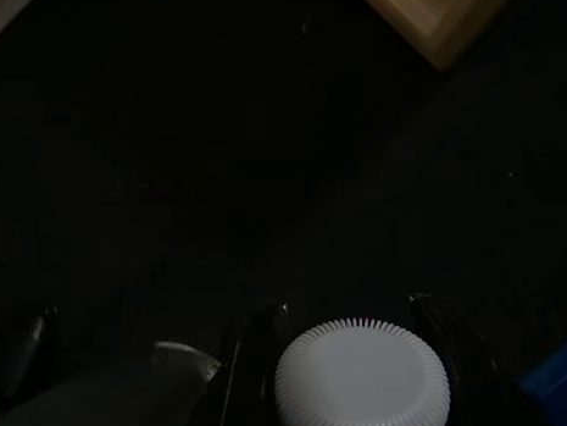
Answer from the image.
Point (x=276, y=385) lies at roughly 74 mm from the camera.
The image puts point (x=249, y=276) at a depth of 639 mm.
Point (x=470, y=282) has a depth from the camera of 617 mm.
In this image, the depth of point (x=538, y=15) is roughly 613 mm.
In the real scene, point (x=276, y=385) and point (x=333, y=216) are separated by 564 mm, point to point.
